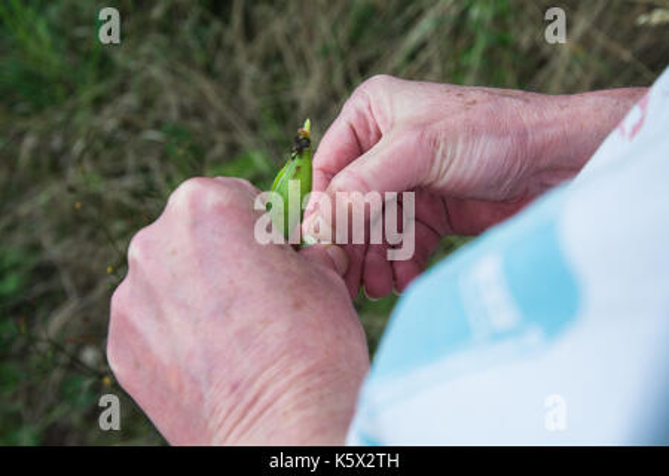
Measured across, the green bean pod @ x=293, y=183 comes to 1.4 centimetres.
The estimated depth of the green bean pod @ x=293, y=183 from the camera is 35.0 centimetres.
